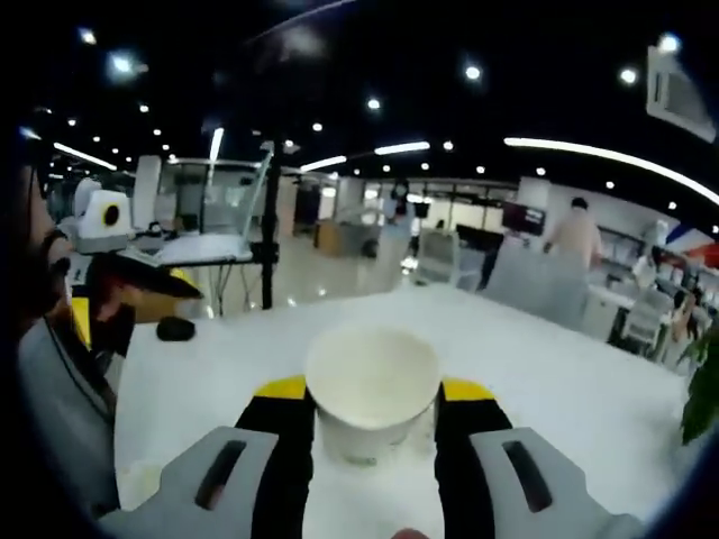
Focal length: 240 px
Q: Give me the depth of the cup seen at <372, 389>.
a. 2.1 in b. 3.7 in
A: b. 3.7 in
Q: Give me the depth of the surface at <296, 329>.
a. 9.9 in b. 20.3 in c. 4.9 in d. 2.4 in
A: b. 20.3 in
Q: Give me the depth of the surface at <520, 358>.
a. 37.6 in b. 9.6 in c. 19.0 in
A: c. 19.0 in
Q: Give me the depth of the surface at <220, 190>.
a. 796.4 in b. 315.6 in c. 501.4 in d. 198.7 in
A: d. 198.7 in
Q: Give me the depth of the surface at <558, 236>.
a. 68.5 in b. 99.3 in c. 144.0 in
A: a. 68.5 in
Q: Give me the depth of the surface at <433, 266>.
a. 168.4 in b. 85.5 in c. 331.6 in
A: b. 85.5 in
